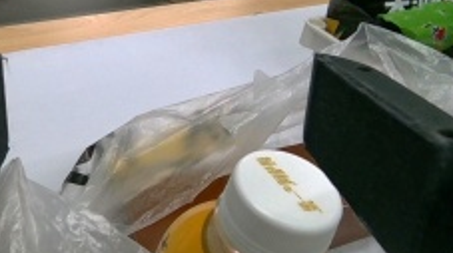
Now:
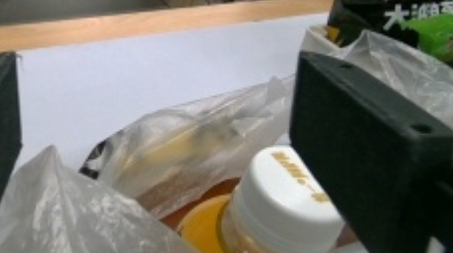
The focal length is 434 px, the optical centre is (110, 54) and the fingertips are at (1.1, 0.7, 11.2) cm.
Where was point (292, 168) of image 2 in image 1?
[278, 174]
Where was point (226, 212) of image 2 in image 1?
[211, 221]
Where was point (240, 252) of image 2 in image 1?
out of view
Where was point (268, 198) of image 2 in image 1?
[252, 208]
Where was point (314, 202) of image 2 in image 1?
[301, 211]
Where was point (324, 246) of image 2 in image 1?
out of view
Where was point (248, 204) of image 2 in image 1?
[232, 214]
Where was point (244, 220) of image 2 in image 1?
[228, 231]
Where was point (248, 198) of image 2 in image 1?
[232, 207]
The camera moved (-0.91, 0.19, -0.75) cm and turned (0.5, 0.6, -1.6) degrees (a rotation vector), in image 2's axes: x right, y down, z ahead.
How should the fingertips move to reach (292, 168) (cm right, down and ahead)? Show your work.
Match in image 1: (278, 174)
Lens distortion: small
Corrected for the turn = (278, 174) rotated by (-0.5, -0.6, 1.6) degrees = (270, 182)
Parallax in x = 270 - 292 = -22 px
Pixels from centre = 270 - 110 = 160 px
Depth = (focal length * move right - pixels from centre * move ahead) / parallax = (434 * (-0.91) - 160 * (-0.75)) / (-22) = (-394.94 - (-120)) / (-22) = -274.94 / (-22) = 12.5 cm
Right of the camera = (x - centre x) * depth / focal length = (292 - 110) * 12.5 / 434 = 5.2 cm
Down from the camera = (y - centre y) * depth / focal length = (168 - 54) * 12.5 / 434 = 3.3 cm
Offset = (right, down, depth) - fingertips = (5.2, 3.3, 12.5) - (1.1, 0.7, 11.2) = (4.1, 2.6, 1.3) cm
Between the fingers? no
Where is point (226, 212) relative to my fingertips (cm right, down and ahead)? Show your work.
Match in image 1: (211, 221)
Lens distortion: small
Corrected for the turn = (211, 221) rotated by (-0.5, -0.6, 1.6) degrees = (202, 228)
Parallax in x = 202 - 226 = -24 px
Pixels from centre = 202 - 110 = 92 px
Depth = (focal length * move right - pixels from centre * move ahead) / parallax = (434 * (-0.91) - 92 * (-0.75)) / (-24) = (-394.94 - (-69)) / (-24) = -325.94 / (-24) = 13.6 cm
Right of the camera = (x - centre x) * depth / focal length = (226 - 110) * 13.6 / 434 = 3.6 cm
Down from the camera = (y - centre y) * depth / focal length = (212 - 54) * 13.6 / 434 = 5.0 cm
Offset = (right, down, depth) - fingertips = (3.6, 5.0, 13.6) - (1.1, 0.7, 11.2) = (2.5, 4.3, 2.4) cm
Between the fingers? no
